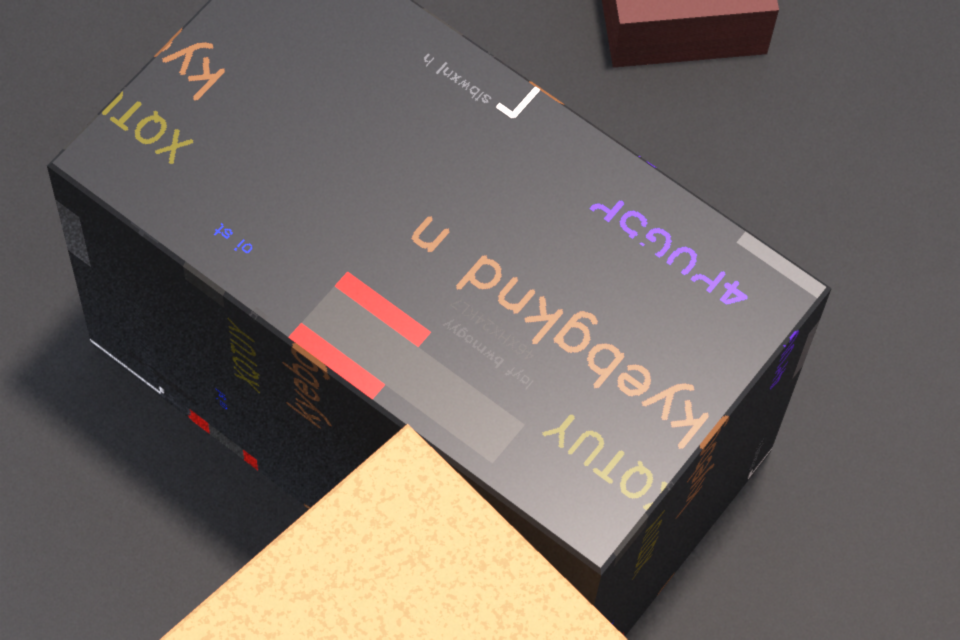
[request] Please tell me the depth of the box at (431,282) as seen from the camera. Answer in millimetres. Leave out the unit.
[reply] 455
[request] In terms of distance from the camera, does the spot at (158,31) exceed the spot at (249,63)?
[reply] yes
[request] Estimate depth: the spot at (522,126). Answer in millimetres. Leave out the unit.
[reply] 469
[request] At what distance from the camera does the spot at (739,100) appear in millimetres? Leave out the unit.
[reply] 566
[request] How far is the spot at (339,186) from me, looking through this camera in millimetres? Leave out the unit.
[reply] 463
